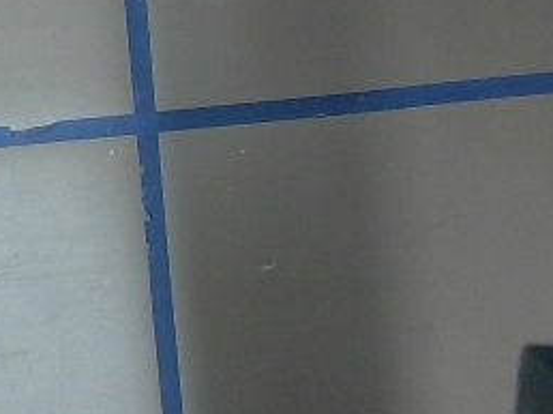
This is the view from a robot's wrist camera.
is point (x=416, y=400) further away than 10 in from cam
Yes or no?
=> Yes.
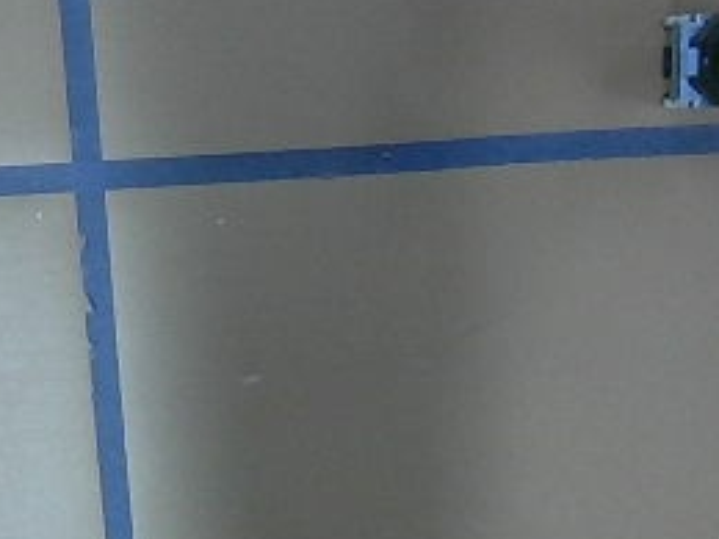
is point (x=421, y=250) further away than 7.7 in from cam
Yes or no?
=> Yes.
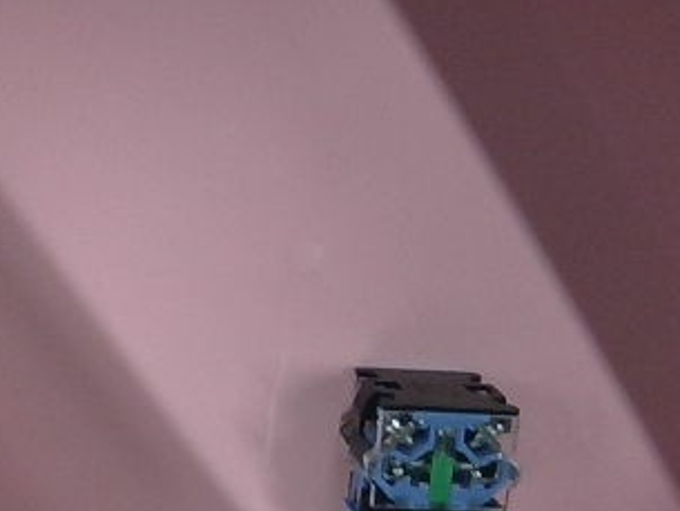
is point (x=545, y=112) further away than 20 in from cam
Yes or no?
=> No.
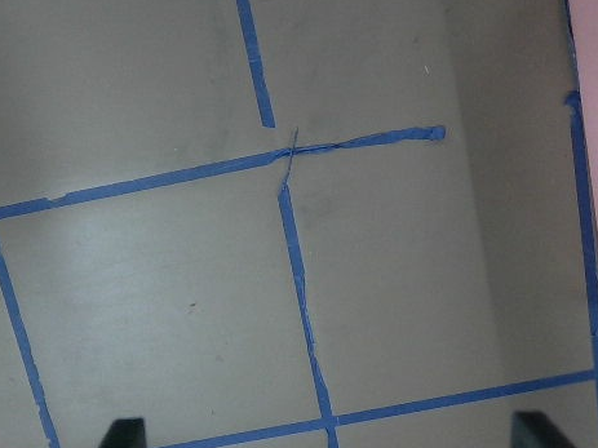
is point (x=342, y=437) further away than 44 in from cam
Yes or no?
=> No.
